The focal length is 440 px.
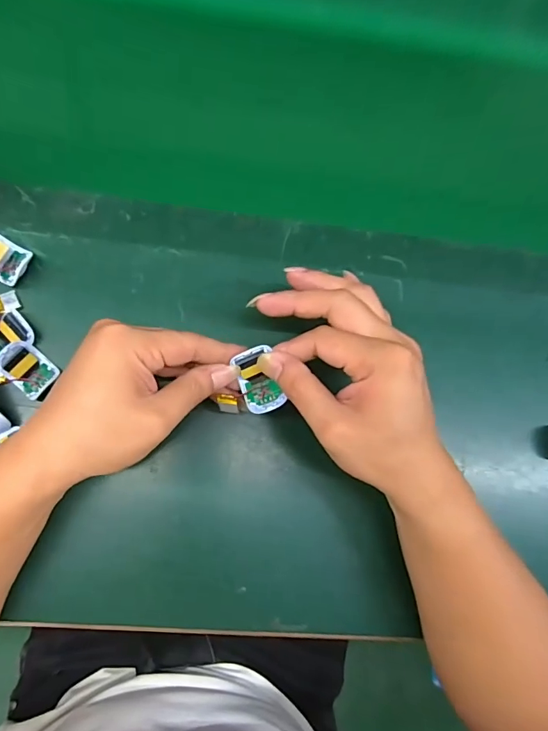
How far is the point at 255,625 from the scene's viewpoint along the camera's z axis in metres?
0.33

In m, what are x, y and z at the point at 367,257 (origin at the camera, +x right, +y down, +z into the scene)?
(0.075, -0.087, 0.396)

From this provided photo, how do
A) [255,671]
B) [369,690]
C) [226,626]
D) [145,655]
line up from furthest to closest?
1. [369,690]
2. [255,671]
3. [145,655]
4. [226,626]

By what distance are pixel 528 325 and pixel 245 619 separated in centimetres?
34.5

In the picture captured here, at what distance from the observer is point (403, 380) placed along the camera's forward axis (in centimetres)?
26.5

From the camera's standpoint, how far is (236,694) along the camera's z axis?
366 mm

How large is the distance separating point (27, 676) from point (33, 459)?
0.34 metres

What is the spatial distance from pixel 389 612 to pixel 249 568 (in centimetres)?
11.1

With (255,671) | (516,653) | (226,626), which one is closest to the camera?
(516,653)

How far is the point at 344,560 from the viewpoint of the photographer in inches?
13.57

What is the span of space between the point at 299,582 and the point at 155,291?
0.26 m

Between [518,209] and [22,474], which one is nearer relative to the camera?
[22,474]

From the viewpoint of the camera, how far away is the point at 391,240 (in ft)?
1.32

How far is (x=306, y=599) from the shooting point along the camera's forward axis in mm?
338

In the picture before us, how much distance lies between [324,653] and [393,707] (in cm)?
88.8

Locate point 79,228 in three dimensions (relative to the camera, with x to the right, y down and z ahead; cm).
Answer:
(-15.5, -10.6, 34.8)

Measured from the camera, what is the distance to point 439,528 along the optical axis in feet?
0.92

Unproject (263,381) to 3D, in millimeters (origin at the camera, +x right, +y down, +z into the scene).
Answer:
(-9, 13, 302)

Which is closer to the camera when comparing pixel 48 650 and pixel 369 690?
pixel 48 650

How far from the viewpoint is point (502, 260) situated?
418mm

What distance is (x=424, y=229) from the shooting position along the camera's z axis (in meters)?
0.92

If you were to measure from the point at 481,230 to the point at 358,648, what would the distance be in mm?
1047
